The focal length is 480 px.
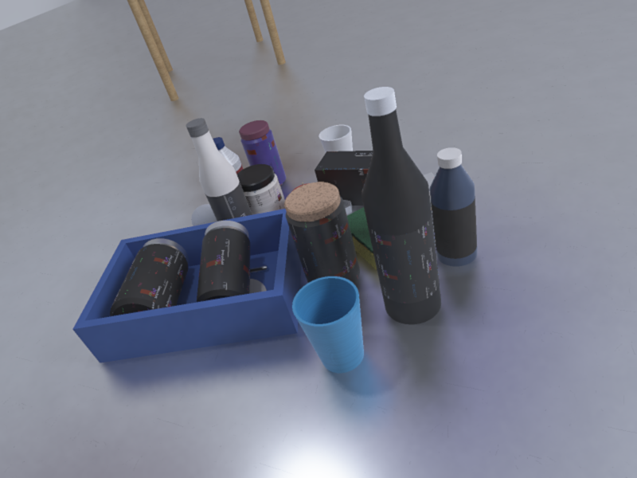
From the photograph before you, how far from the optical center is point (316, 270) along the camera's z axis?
0.675 meters

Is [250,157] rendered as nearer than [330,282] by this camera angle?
No

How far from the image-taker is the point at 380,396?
0.556 m

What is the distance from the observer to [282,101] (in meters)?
1.360

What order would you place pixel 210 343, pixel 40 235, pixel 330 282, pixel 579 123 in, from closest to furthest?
pixel 330 282
pixel 210 343
pixel 579 123
pixel 40 235

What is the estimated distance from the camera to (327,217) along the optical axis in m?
0.627

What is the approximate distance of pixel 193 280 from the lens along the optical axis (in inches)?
31.67

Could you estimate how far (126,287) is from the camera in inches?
27.09

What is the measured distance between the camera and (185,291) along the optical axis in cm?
78.6

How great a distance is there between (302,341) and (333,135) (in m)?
0.482

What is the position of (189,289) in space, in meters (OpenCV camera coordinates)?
(-0.212, 0.083, 0.787)

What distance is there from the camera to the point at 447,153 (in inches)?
24.18

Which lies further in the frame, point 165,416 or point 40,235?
point 40,235

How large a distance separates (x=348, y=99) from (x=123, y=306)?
82.4 cm

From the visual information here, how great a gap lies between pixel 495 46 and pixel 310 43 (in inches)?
27.42

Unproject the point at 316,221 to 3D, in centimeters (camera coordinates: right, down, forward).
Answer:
(-0.3, -2.2, 62.5)

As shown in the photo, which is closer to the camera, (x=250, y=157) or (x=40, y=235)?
(x=250, y=157)

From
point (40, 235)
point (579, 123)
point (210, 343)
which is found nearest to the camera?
point (210, 343)

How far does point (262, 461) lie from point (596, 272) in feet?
1.565

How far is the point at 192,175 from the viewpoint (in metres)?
1.122

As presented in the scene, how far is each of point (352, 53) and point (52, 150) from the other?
989mm

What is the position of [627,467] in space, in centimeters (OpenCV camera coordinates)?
(28.3, 20.9, 44.0)

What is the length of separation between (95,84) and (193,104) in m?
0.761
